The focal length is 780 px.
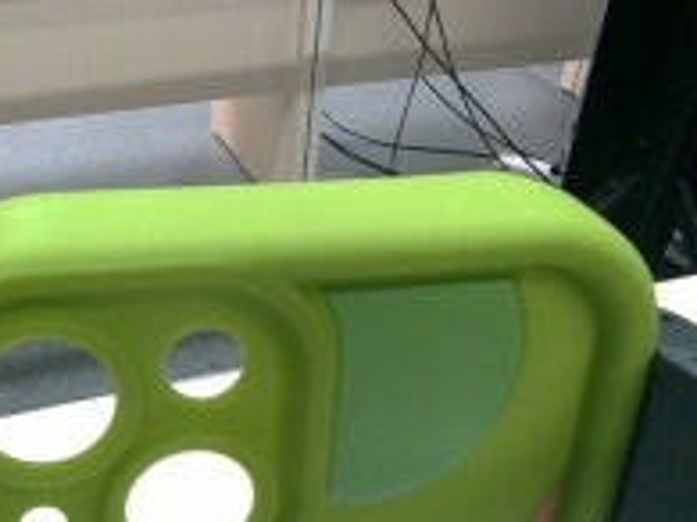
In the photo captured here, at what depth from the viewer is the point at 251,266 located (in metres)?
0.070

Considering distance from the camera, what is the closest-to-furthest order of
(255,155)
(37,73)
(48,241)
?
(48,241)
(37,73)
(255,155)

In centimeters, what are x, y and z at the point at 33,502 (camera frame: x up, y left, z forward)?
(-2.5, 3.2, 7.4)

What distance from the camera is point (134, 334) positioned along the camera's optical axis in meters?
0.070

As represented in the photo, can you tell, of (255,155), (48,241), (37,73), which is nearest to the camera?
(48,241)

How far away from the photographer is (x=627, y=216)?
152.1 cm

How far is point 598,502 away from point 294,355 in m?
0.041

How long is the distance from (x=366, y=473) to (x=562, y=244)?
0.030 meters

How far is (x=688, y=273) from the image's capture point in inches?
59.30

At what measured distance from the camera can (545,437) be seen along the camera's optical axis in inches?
3.49

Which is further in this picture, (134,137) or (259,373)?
(134,137)

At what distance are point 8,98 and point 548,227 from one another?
1.524m

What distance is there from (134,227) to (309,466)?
0.030 metres

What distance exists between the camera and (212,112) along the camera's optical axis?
2259 mm

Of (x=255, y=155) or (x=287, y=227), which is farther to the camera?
(x=255, y=155)

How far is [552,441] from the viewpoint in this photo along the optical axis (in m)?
0.089

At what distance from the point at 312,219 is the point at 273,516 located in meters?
0.032

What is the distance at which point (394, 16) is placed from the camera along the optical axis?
1633mm

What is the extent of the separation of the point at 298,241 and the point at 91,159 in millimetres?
2150

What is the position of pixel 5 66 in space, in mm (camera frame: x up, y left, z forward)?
(369, 641, 1373)

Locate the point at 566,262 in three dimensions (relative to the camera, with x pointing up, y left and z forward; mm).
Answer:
(0, -20, 80)

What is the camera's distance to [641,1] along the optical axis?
4.285 ft

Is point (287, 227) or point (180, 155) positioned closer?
point (287, 227)
